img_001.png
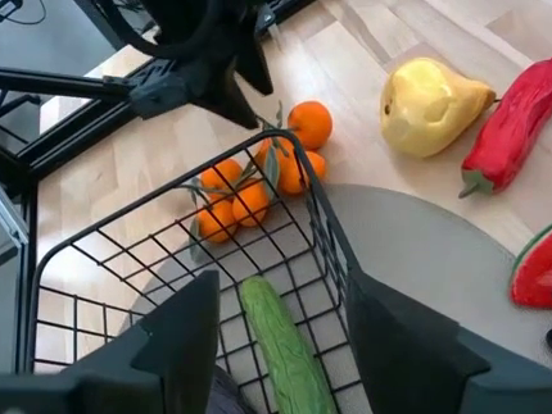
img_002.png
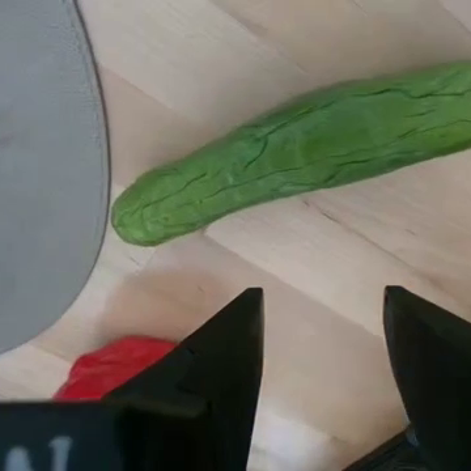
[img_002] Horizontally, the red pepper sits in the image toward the left.
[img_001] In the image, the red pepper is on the right.
